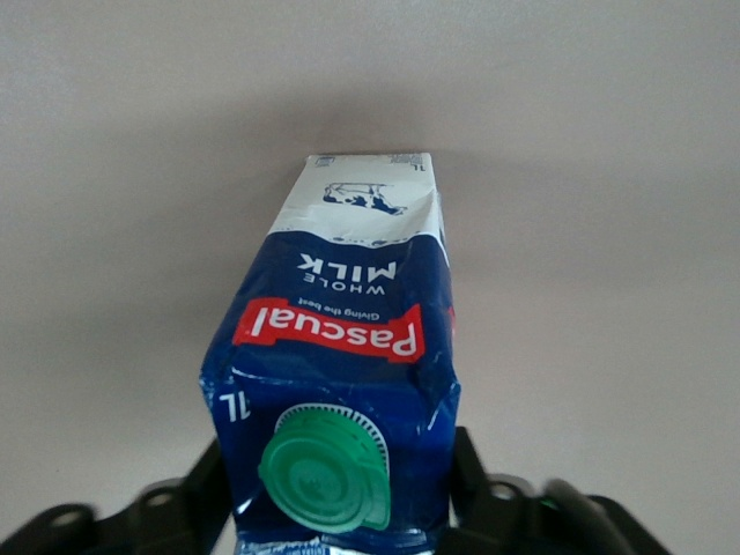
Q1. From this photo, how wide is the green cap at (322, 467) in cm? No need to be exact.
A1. 3 cm

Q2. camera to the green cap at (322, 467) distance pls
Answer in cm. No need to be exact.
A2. 11 cm

